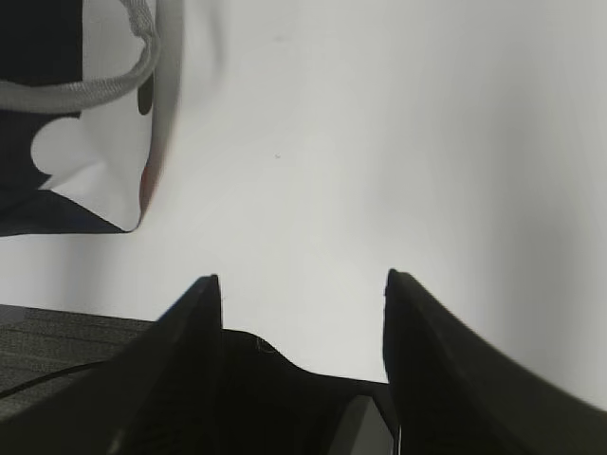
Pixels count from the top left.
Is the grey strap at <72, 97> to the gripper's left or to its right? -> left
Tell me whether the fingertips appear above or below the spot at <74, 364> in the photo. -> above
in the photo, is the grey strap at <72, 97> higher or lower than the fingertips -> higher
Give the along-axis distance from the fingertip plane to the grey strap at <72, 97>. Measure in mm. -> roughly 163 mm
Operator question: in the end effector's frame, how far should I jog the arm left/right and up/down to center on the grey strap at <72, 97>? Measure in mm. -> 122 mm to the left, 23 mm up
